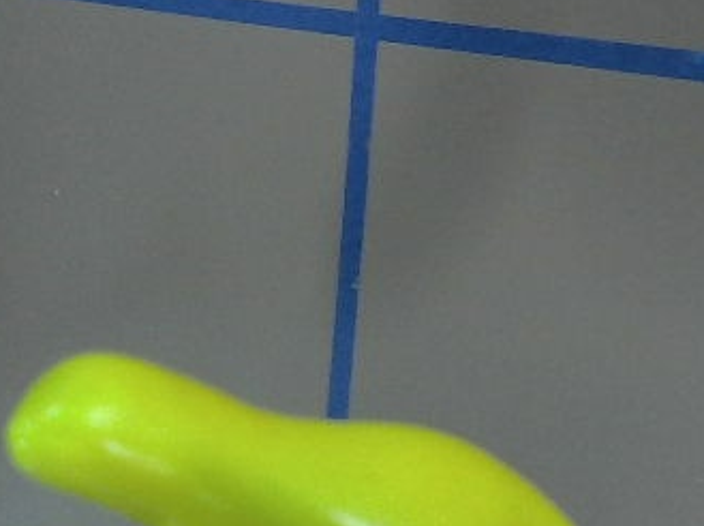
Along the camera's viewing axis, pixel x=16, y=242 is 48.4 centimetres out.
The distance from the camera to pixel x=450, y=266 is 38.0 centimetres.
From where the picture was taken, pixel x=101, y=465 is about 11.9 centimetres away.
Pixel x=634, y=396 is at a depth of 35.8 centimetres.
